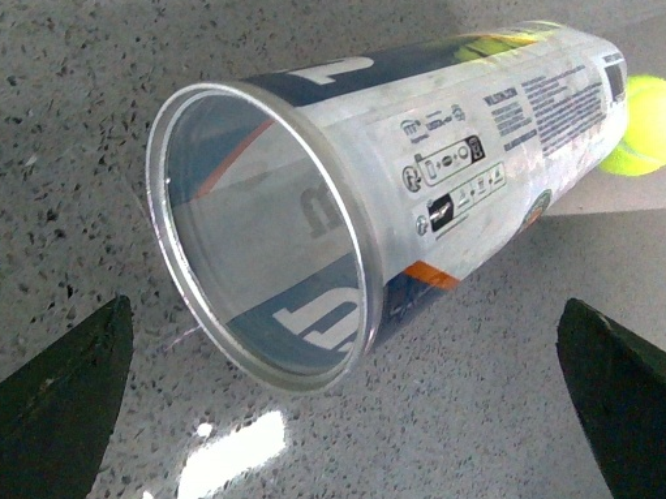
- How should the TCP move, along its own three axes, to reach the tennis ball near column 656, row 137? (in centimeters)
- 22.1cm to the right / 5.3cm down / 22.7cm forward.
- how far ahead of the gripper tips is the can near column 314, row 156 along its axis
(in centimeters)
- Roughly 1.0cm.
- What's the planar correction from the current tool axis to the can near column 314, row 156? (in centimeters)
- 0.5cm to the left / 3.0cm up.
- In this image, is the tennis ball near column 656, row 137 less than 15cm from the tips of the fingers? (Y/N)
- N
